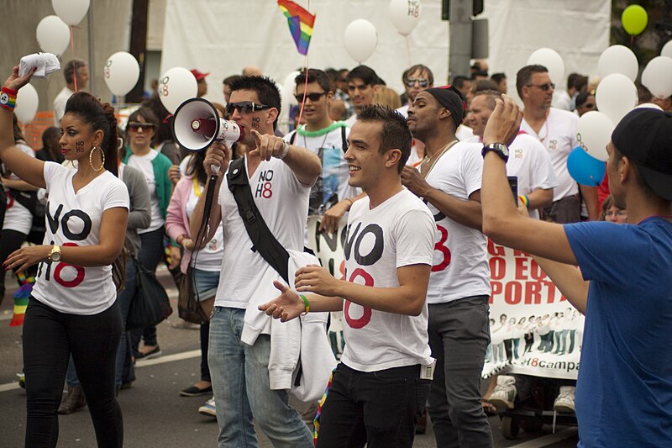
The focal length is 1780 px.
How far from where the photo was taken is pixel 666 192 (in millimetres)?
5391

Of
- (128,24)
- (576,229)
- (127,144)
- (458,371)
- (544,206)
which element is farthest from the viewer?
(128,24)

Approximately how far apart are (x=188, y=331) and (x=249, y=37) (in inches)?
516

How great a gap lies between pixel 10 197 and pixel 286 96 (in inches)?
253

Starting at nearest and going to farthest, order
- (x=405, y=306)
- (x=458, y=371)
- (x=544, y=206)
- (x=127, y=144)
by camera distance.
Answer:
1. (x=405, y=306)
2. (x=458, y=371)
3. (x=544, y=206)
4. (x=127, y=144)

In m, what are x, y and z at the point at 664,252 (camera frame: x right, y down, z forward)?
(1.00, 0.09, 5.42)

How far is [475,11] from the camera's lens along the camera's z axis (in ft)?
71.6

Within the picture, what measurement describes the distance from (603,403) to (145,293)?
813 cm

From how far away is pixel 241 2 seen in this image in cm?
3074

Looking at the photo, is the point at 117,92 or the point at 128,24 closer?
the point at 117,92

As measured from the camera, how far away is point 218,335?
28.7 ft

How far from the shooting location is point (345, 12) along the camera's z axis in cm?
2872

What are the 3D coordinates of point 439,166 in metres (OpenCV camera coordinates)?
(0.57, -0.32, 9.70)

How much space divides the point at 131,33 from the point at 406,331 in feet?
71.4

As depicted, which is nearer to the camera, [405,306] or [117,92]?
[405,306]

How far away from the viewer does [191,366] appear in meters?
15.4

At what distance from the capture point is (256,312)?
8.45 m

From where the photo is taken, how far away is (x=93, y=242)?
374 inches

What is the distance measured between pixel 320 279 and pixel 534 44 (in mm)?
23013

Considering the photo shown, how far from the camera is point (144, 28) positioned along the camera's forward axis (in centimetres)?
2908

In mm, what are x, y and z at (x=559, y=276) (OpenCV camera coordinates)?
(791, 185, 6318)

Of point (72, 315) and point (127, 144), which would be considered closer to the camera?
point (72, 315)

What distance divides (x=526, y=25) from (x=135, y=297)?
16941 millimetres
